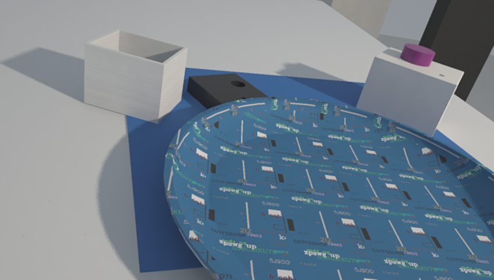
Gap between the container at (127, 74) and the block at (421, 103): 8 in
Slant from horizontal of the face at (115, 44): 90°
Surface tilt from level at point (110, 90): 90°
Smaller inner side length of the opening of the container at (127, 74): 2 in
